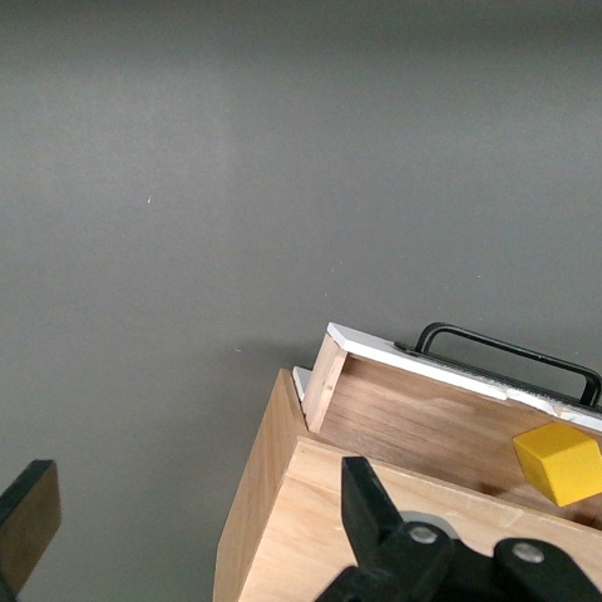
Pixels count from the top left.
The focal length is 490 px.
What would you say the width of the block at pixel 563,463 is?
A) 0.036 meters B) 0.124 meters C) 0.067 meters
C)
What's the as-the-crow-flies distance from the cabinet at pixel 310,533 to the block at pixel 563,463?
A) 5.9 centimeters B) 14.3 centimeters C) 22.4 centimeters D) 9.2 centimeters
C)
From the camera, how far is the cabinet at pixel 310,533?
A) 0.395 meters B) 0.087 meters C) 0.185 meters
A)
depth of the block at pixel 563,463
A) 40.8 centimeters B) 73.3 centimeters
A)
